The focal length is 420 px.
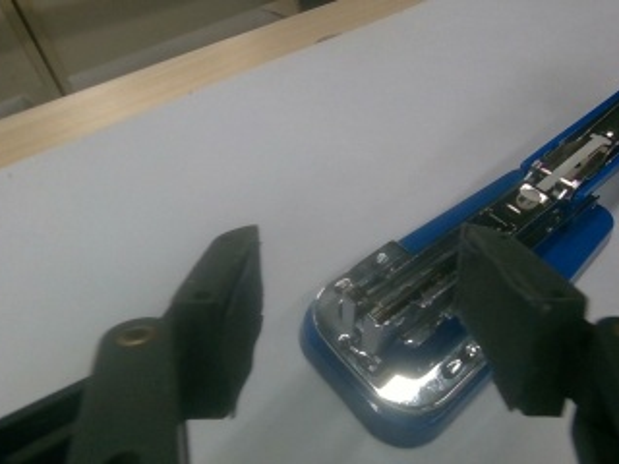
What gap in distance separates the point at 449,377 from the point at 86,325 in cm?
13.1

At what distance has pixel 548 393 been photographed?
0.07 metres

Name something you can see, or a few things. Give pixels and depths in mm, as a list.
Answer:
- blue stapler (430,285): 126 mm

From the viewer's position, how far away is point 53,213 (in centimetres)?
20.1

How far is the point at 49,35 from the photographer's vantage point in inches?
44.64

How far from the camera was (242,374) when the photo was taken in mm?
81

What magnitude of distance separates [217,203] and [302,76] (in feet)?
0.42

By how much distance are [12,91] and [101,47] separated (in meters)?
0.27

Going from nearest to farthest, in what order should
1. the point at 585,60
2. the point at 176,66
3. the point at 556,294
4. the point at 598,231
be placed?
the point at 556,294
the point at 598,231
the point at 585,60
the point at 176,66

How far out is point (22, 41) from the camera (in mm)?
1099

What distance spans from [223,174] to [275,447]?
13.4cm

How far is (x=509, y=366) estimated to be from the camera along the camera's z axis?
75 mm

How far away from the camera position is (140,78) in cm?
33.6

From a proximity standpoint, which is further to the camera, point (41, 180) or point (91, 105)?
point (91, 105)

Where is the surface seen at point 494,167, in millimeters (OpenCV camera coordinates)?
(94, -33, 211)

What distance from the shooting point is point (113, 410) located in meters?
0.05

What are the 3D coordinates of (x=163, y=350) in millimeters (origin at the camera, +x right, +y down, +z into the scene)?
(-22, 18, 64)

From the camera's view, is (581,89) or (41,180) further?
(581,89)
